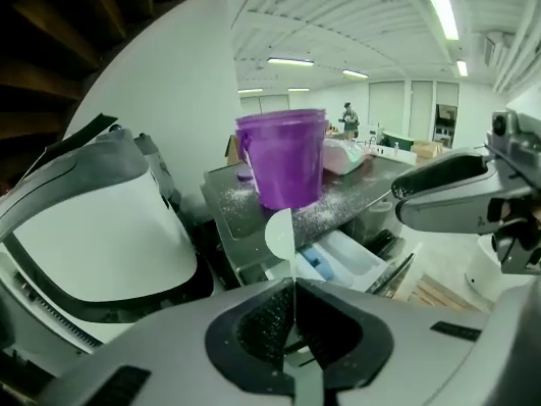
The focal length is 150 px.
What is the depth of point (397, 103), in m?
3.911
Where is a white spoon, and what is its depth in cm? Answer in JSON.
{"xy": [279, 236], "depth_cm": 13.4}
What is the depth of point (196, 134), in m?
1.246
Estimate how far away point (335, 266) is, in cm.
23.7
